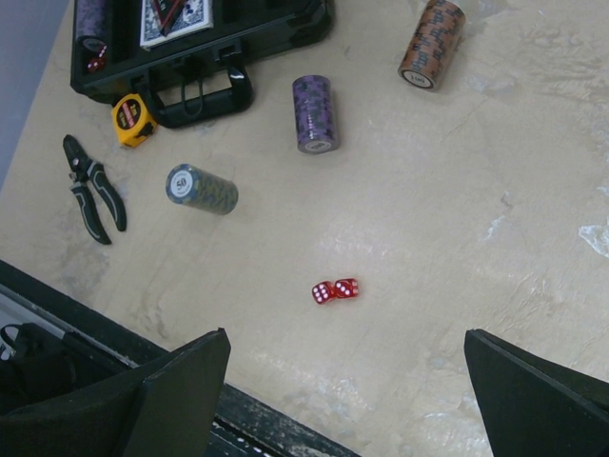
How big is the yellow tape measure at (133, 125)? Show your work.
Real size ≈ 5.7 cm
Endpoints: (119, 102), (143, 141)
Size in the image = √((143 - 119)² + (141 - 102)²) = 46 px
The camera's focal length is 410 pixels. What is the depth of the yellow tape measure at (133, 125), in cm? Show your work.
Distance from the camera = focal length · real size / size in the image = 410 · 5.7 / 46 = 50.8 cm
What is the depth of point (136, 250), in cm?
49.4
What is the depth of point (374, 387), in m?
0.38
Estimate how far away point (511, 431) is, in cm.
10.5
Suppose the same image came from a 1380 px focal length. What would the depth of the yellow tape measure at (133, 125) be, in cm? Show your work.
Distance from the camera = focal length · real size / size in the image = 1380 · 5.7 / 46 = 171.0 cm
